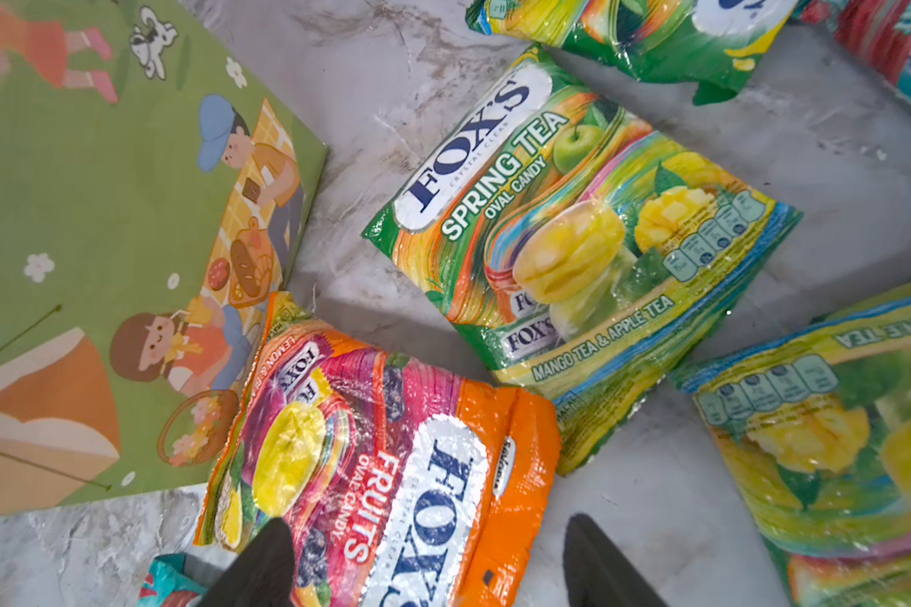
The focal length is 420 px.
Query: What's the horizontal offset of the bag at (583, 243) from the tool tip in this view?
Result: Right by 6.6 cm.
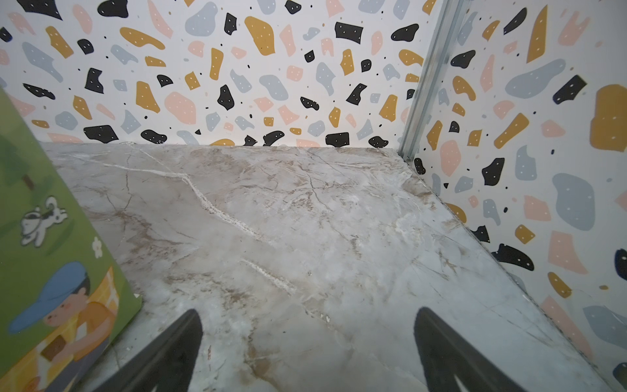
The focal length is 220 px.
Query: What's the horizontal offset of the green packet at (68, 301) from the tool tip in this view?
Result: Left by 13.9 cm.
